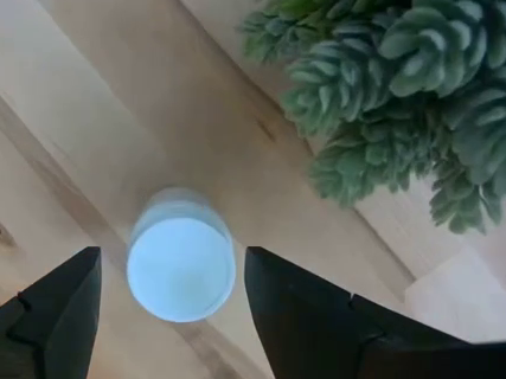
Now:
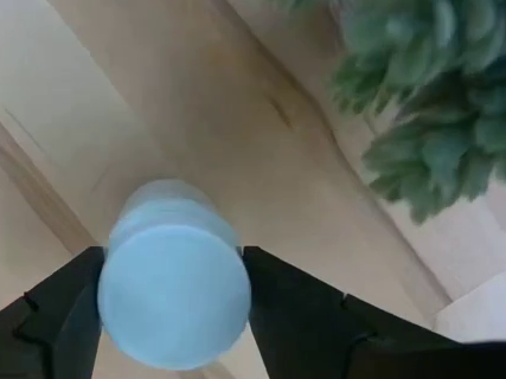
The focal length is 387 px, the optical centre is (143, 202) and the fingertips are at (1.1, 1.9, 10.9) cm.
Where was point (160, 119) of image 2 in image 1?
[167, 137]
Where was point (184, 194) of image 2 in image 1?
[188, 199]
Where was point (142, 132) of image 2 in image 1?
[154, 148]
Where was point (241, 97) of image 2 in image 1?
[231, 118]
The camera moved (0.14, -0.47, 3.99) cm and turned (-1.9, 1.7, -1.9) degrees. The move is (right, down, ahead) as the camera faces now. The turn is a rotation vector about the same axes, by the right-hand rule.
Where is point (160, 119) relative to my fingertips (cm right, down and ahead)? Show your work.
Same point in image 1: (167, 137)
Lens distortion: small
Corrected for the turn = (167, 137) rotated by (1.9, -1.7, 1.9) degrees = (158, 124)
Parallax in y = 124 − 119 = 5 px, too small to triangulate
Depth by eye ≈ 15.9 cm
Right of the camera = (x − centre x) × depth ÷ focal length = (160 − 143) × 15.9 ÷ 387 = 0.7 cm
Down from the camera = (y − centre y) × depth ÷ focal length = (119 − 202) × 15.9 ÷ 387 = -3.4 cm
Offset = (right, down, depth) − fingertips = (0.7, -3.4, 15.9) − (1.1, 1.9, 10.9) = (-0.4, -5.3, 5.0) cm
Would the fingertips close on that exact spot? no
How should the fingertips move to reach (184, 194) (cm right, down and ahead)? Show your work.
Same point in image 1: (188, 199)
Lens distortion: small
Corrected for the turn = (188, 199) rotated by (1.9, -1.7, 1.9) degrees = (177, 187)
Parallax in x = 177 − 184 = -7 px, too small to triangulate
Depth by eye ≈ 13.0 cm
Right of the camera = (x − centre x) × depth ÷ focal length = (184 − 143) × 13.0 ÷ 387 = 1.4 cm
Down from the camera = (y − centre y) × depth ÷ focal length = (194 − 202) × 13.0 ÷ 387 = -0.3 cm
Offset = (right, down, depth) − fingertips = (1.4, -0.3, 13.0) − (1.1, 1.9, 10.9) = (0.3, -2.2, 2.1) cm
Would the fingertips close on that exact spot? no
